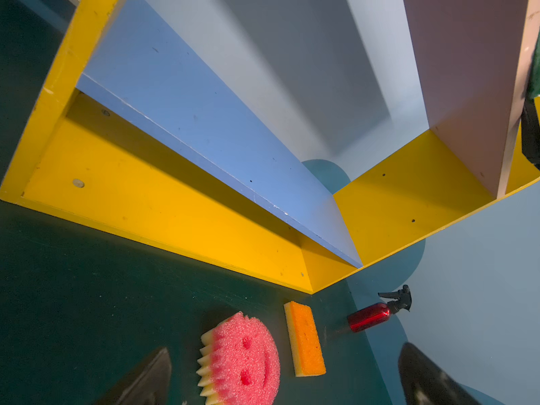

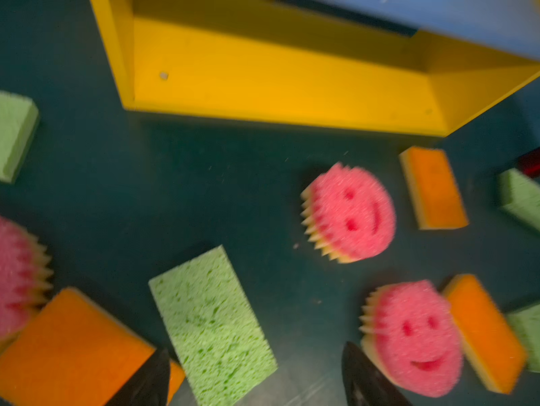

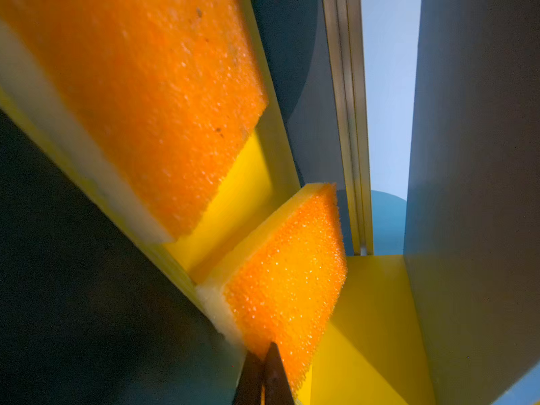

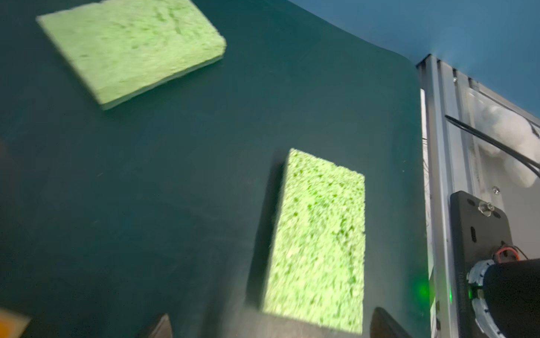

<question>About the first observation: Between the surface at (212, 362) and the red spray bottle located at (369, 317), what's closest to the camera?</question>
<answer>the surface at (212, 362)</answer>
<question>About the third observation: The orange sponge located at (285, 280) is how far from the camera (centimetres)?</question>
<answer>10 centimetres</answer>
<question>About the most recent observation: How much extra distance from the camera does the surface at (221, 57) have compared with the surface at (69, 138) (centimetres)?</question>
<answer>7 centimetres</answer>
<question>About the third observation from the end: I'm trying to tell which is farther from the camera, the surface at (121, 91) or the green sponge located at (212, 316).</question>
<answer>the surface at (121, 91)</answer>
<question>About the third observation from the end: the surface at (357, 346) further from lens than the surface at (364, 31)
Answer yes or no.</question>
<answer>no</answer>
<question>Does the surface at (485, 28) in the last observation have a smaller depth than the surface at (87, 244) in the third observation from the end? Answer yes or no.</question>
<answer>no</answer>
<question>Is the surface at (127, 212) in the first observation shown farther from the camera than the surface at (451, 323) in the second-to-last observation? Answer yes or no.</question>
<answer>yes</answer>
